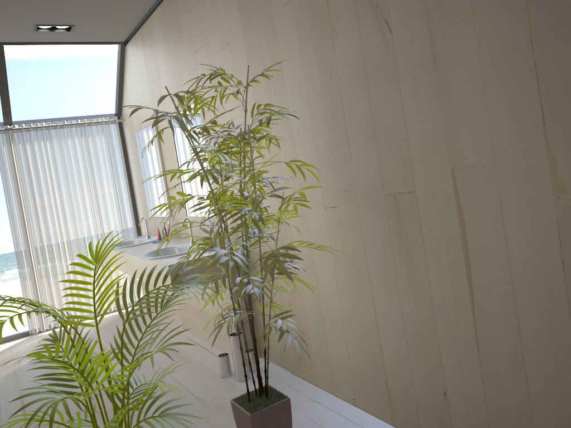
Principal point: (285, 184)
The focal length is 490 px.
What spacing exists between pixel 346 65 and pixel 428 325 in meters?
1.16

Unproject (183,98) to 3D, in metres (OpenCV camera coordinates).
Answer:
(-0.42, -0.35, 2.03)

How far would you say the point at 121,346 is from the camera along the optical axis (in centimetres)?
182

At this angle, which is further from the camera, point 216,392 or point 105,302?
point 216,392

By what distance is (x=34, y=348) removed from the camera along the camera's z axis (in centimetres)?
447

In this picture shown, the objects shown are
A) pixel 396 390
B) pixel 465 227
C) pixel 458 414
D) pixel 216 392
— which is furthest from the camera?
pixel 216 392

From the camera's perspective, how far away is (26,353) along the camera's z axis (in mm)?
4362

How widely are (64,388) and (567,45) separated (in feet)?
11.7

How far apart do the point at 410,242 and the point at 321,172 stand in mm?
631

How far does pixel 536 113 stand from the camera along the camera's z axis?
58.6 inches

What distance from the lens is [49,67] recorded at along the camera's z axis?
14.4 meters

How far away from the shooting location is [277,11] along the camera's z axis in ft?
8.45

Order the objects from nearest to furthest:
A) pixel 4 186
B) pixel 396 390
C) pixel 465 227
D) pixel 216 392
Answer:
pixel 465 227 < pixel 396 390 < pixel 216 392 < pixel 4 186

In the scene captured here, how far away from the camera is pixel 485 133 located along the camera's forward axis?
5.40 feet

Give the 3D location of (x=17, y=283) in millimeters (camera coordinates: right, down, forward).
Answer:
(-7535, 2795, 13853)

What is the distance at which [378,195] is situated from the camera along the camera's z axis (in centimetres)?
214

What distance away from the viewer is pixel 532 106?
149 cm

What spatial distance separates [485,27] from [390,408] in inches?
67.4

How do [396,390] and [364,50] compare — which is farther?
[396,390]

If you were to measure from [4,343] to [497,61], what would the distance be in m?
5.09

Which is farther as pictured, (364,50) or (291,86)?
(291,86)

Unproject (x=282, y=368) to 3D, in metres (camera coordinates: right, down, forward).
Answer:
(-0.02, 1.17, 3.15)

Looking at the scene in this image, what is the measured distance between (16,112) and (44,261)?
424 inches
